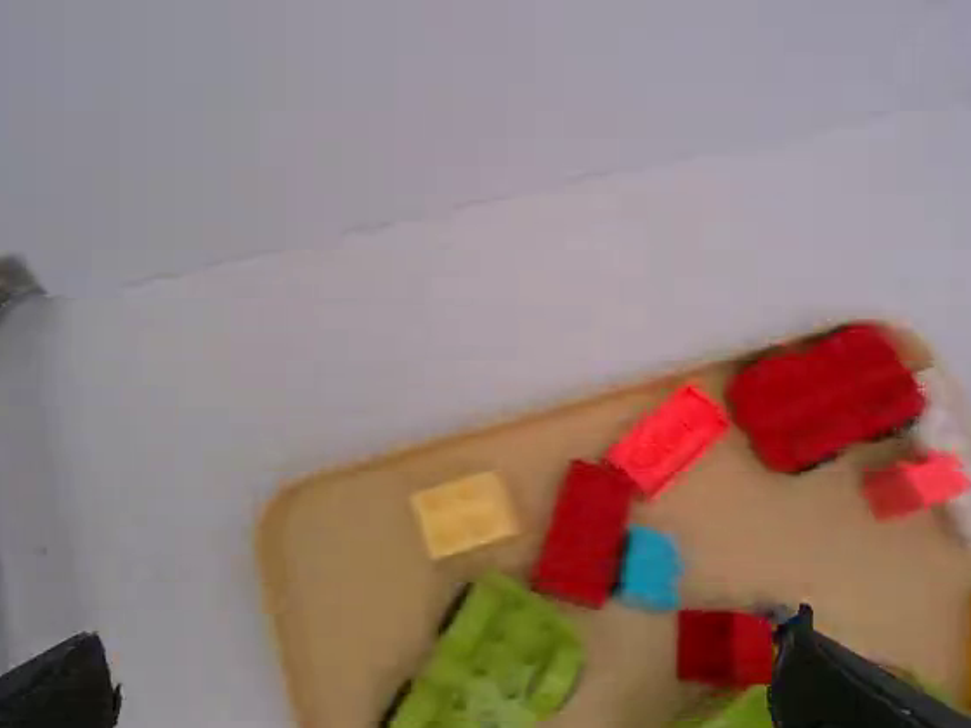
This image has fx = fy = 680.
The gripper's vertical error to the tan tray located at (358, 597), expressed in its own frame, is 13.7cm down.
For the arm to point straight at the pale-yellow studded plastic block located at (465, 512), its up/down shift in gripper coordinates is 10.1cm down.
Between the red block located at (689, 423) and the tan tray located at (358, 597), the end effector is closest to the tan tray.
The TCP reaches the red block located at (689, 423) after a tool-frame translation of 12.5cm to the right, 7.8cm down and 23.5cm forward.
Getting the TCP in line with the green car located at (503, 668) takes 2.7cm to the right and 14.7cm down.
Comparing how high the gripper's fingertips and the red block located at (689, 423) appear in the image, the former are lower.
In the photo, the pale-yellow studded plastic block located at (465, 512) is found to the right of the gripper.
